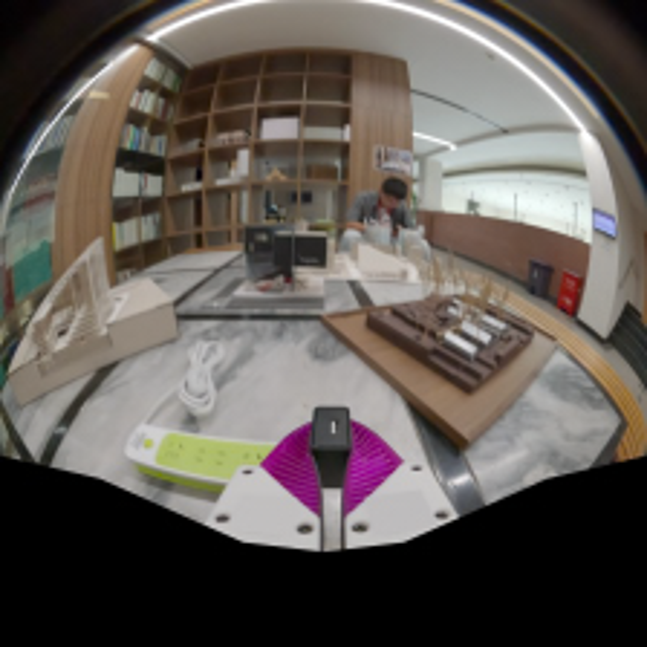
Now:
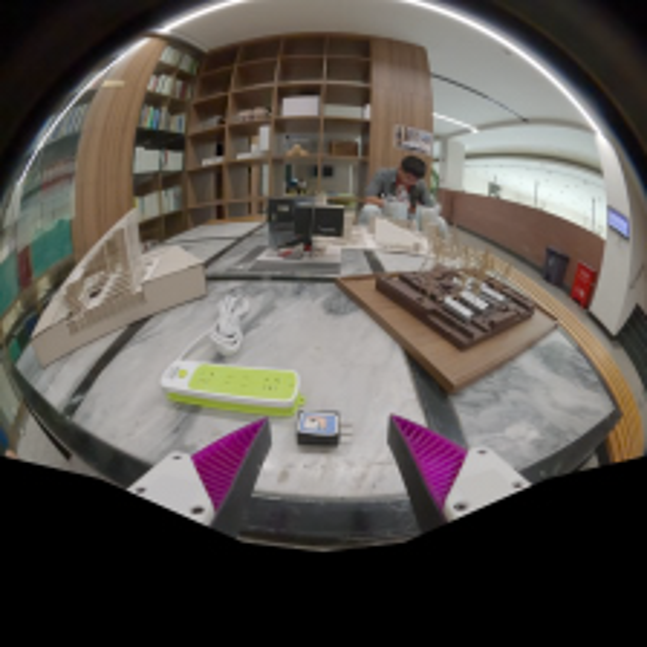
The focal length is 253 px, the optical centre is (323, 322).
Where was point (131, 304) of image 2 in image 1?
[97, 348]
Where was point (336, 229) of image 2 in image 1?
[319, 259]
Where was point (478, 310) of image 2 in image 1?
[481, 344]
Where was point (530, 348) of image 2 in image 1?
[535, 377]
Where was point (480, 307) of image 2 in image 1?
[484, 340]
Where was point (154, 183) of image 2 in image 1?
[134, 208]
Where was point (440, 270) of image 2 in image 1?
[434, 299]
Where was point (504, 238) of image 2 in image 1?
[485, 255]
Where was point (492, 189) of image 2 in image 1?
[470, 206]
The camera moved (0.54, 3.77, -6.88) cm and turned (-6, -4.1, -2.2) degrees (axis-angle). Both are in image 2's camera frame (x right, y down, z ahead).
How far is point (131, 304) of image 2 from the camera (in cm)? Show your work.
In image 1: (97, 348)
Lens distortion: too large to triangulate
Estimated depth ~ 45.5 cm
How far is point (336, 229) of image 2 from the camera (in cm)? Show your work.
In image 1: (319, 259)
Lens distortion: small
Without the rotation = (319, 259) rotated by (6, 4.1, 2.2) degrees = (340, 230)
Parallax in x = 340 - 336 = 4 px, too small to triangulate
Estimated depth ~ 75.4 cm
